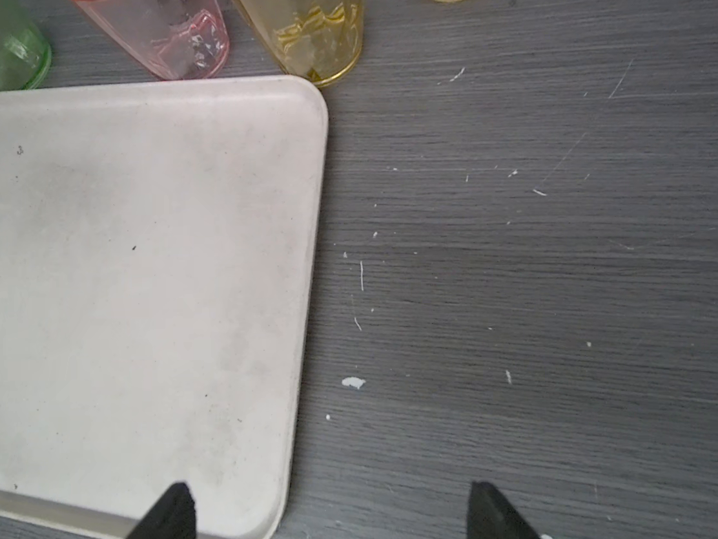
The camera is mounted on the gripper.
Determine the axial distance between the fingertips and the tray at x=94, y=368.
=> Roughly 15.2 cm.
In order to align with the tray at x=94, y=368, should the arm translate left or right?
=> Left.
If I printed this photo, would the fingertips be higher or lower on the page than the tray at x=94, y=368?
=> Lower.
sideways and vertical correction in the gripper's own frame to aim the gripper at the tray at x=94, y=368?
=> 15.8 cm to the left; 9.6 cm down.
